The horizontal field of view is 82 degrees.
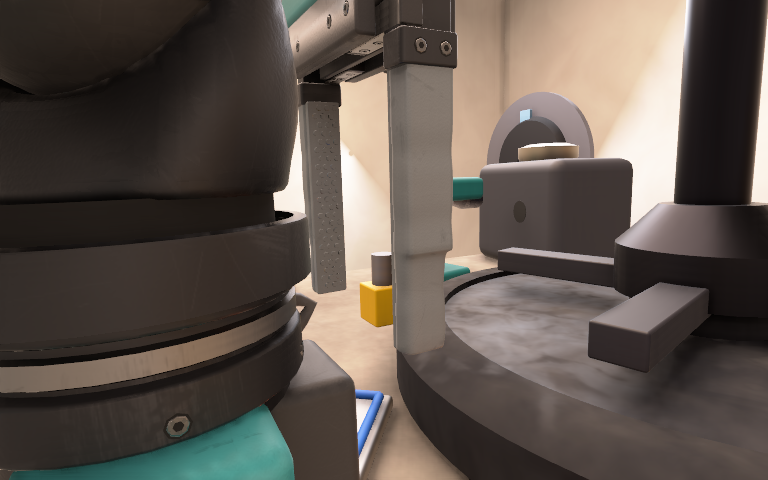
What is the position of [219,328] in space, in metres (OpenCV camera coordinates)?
(-0.027, 0.015, 0.072)

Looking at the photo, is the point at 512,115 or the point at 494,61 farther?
the point at 494,61

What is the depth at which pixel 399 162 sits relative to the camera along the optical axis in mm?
146

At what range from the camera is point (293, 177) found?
8.168 ft

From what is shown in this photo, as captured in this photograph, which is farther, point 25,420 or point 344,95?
point 344,95

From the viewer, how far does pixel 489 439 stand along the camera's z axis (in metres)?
0.254

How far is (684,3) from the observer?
2.047 metres

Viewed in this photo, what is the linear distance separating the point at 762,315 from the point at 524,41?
299.3 cm

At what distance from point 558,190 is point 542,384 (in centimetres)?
55.8

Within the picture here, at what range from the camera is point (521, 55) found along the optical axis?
9.672 feet

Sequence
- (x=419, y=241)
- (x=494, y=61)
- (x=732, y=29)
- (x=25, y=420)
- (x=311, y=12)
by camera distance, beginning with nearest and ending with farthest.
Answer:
(x=25, y=420)
(x=419, y=241)
(x=311, y=12)
(x=732, y=29)
(x=494, y=61)

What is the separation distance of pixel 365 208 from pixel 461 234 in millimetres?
767

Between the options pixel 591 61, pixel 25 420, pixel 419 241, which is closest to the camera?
pixel 25 420

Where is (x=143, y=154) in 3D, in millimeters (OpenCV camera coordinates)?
(-35, -13, 65)

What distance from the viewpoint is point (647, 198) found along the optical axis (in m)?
2.278

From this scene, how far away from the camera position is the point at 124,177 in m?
0.065

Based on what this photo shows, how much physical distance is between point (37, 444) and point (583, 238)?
2.764 ft

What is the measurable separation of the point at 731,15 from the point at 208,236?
17.80 inches

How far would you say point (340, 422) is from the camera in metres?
0.098

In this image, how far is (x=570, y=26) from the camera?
8.516 feet

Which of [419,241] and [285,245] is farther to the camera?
[419,241]

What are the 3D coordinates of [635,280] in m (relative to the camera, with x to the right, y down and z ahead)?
(0.222, 0.036, 0.389)

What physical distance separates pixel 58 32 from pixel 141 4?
1.2 cm
